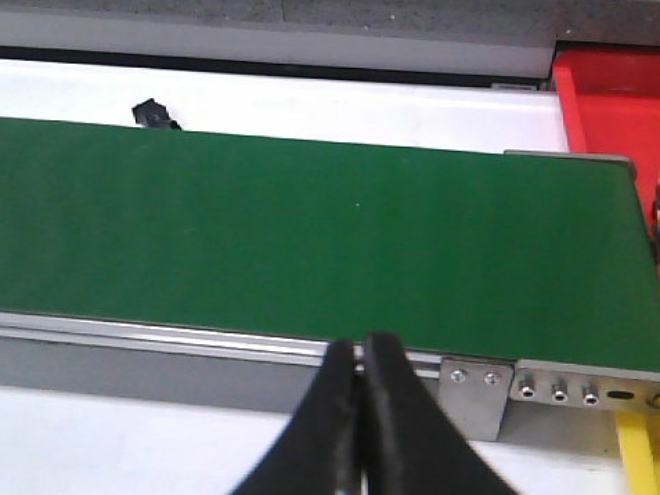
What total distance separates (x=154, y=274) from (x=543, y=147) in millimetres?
322

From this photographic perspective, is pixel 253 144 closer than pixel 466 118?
Yes

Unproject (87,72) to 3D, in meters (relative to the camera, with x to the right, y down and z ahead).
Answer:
(-0.215, -0.156, 0.610)

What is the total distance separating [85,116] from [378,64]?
0.250 m

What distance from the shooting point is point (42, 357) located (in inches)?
14.33

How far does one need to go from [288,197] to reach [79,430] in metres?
0.166

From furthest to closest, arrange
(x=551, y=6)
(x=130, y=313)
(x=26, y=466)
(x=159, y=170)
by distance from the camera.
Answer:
(x=551, y=6)
(x=159, y=170)
(x=26, y=466)
(x=130, y=313)

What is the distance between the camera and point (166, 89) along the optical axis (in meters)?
0.590

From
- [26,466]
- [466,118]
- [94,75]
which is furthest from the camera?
[94,75]

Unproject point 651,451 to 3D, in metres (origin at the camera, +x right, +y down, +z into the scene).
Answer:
(0.151, 0.096, 0.325)

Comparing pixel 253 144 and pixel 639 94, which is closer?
pixel 253 144

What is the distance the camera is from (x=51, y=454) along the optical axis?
0.368 metres

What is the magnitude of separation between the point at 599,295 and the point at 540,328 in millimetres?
39

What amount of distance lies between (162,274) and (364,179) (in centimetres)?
12.7

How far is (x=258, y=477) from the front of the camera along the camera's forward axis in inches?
2.98

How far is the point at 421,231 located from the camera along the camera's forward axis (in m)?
0.371

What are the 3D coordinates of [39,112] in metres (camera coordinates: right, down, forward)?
(-0.240, -0.112, 0.573)

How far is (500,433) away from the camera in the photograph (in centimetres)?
36.5

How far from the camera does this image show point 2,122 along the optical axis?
1.462ft

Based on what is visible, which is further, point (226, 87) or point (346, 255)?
point (226, 87)

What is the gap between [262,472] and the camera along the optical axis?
7.7cm

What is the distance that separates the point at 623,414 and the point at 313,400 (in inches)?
11.41

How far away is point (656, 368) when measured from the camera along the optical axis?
0.308 metres
